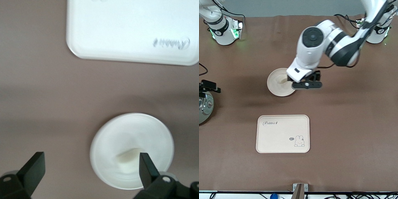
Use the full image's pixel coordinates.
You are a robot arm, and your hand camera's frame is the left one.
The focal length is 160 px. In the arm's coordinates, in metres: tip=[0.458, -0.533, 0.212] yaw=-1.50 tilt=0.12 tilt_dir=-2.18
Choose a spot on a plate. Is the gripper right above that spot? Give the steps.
Plate: pixel (155, 134)
Going straight down, the gripper lands at: (88, 113)
Error right in the image: about 0.161 m
Error up in the image: about -0.061 m
Image right, in the arm's axes = (cos(yaw), sin(yaw)) = (cos(-1.50), sin(-1.50)) = (0.071, -0.997)
Image up, in the arm's axes = (-sin(yaw), cos(yaw)) = (0.997, 0.071)
Move = error right * image right + error up * image up = 0.161 * (0.071, -0.997) + (-0.061) * (0.997, 0.071) = (-0.049, -0.165) m
New position = tip + move = (0.458, -0.533) + (-0.049, -0.165) = (0.409, -0.698) m
Distance to move = sqrt((-0.049)^2 + (-0.165)^2) = 0.172 m
Lined up (within 0.02 m)? 0.172 >= 0.02, so no
